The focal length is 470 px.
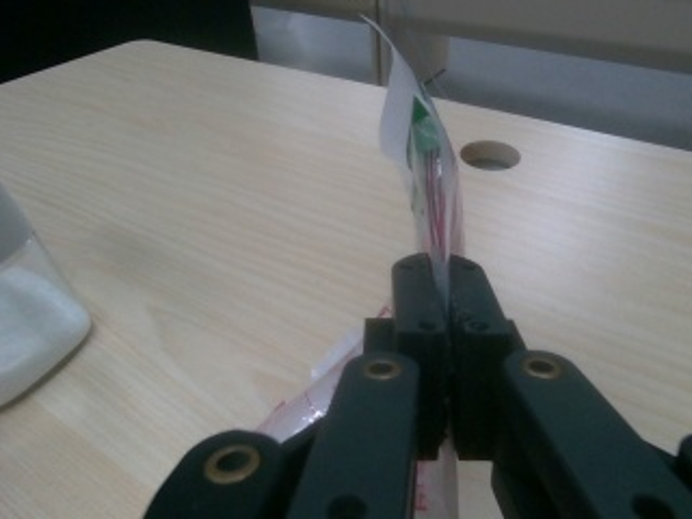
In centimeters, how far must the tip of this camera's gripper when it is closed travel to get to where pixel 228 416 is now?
15.1

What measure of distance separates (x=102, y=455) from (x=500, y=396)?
20.9 centimetres

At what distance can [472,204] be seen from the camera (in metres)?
0.334

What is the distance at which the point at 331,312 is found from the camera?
0.267 metres

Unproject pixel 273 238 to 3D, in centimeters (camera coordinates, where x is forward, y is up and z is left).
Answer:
(32.2, 1.4, 4.8)

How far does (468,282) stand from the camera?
0.312 ft

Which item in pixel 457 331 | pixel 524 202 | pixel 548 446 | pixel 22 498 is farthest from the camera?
pixel 524 202

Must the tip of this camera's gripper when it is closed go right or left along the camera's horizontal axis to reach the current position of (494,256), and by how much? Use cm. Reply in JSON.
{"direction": "right", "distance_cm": 7.5}

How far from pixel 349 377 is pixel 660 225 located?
315 mm

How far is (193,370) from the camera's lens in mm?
246

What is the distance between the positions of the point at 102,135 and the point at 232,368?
32.5 cm

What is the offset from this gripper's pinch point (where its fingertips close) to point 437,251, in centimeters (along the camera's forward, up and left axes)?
(-0.7, 0.8, -0.2)

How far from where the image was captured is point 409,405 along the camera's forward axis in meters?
0.061

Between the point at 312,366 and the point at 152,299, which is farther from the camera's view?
the point at 152,299

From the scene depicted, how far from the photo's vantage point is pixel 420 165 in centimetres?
12.1

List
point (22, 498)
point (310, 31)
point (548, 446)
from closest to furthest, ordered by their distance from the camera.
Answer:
point (548, 446), point (22, 498), point (310, 31)

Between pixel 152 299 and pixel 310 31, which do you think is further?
pixel 310 31

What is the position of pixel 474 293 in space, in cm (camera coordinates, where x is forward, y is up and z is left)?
(9.0, -0.7, -2.5)

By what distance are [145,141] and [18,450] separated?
29.6 cm

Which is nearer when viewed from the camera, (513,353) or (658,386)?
(513,353)

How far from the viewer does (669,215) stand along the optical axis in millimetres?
306

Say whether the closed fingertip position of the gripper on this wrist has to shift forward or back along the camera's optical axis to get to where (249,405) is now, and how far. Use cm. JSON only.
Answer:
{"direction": "forward", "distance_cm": 11.6}

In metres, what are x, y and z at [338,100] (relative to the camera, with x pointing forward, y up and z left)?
(0.489, 0.164, 0.007)

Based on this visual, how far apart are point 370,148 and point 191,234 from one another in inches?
6.57

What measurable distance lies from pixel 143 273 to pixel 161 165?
5.49 inches

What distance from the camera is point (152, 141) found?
444 millimetres

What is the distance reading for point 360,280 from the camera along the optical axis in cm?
28.5
